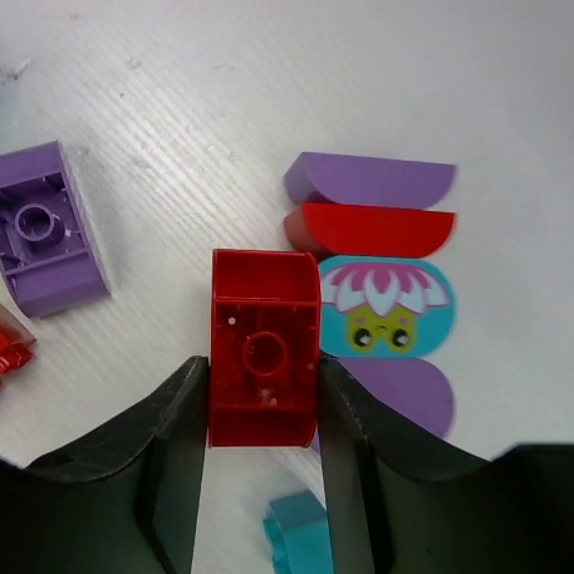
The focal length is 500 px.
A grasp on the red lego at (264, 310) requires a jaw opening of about 31 mm.
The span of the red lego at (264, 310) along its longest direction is 59 mm.
